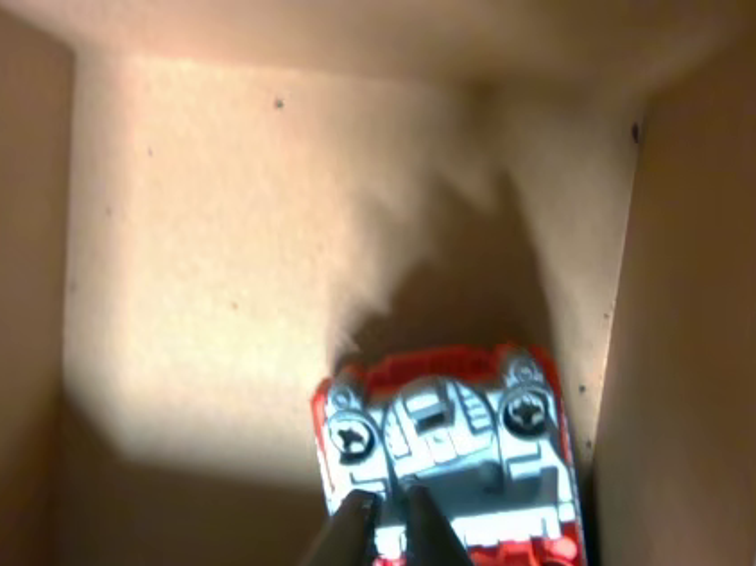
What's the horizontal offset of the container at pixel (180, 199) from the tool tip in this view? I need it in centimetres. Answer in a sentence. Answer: The lateral offset of the container at pixel (180, 199) from the gripper fingertips is 6.7 cm left.
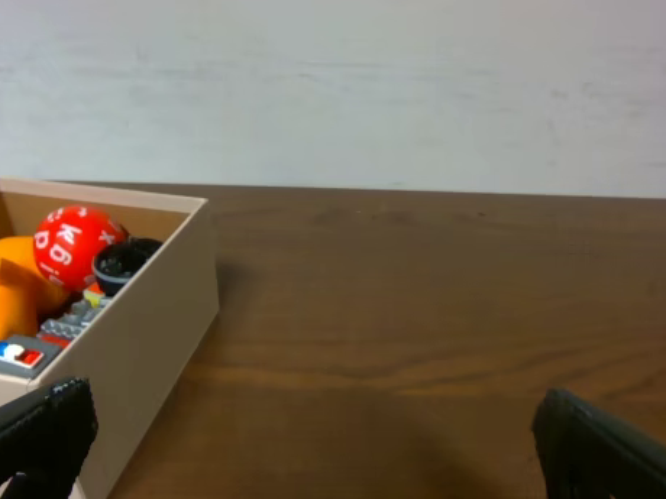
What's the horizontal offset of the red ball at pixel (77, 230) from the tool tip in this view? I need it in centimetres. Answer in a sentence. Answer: The lateral offset of the red ball at pixel (77, 230) from the gripper fingertips is 16.0 cm left.
